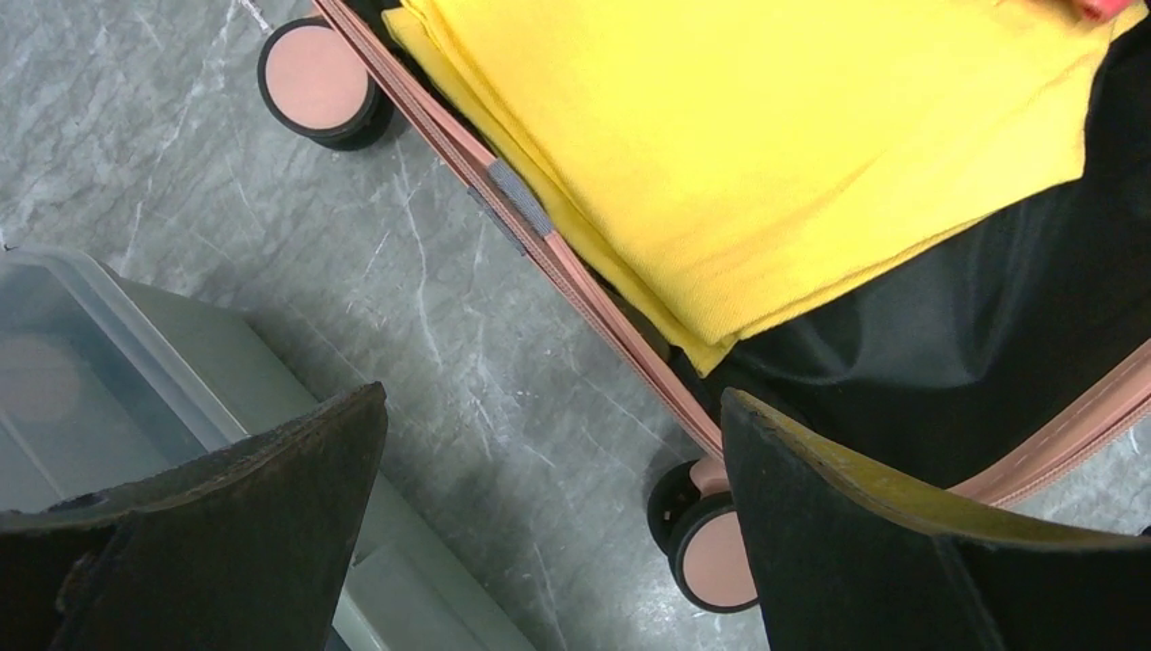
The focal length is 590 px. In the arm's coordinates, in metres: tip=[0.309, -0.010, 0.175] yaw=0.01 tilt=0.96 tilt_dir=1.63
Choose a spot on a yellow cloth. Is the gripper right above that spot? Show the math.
Yellow cloth: pixel (753, 159)
Where the gripper would land: (584, 385)
Error right in the image ~ 0.076 m
Error up in the image ~ 0.100 m
Image right, in the arm's axes = (cos(yaw), sin(yaw)) = (cos(0.01), sin(0.01)) = (1.000, 0.010)
Image up, in the arm's axes = (-sin(yaw), cos(yaw)) = (-0.010, 1.000)
Move = error right * image right + error up * image up = 0.076 * (1.000, 0.010) + 0.100 * (-0.010, 1.000) = (0.075, 0.101) m
Goal = tip + move = (0.309, -0.010) + (0.075, 0.101) = (0.384, 0.091) m
Distance to move = sqrt(0.075**2 + 0.101**2) = 0.126 m
Lined up (within 0.02 m)? 0.126 >= 0.02, so no
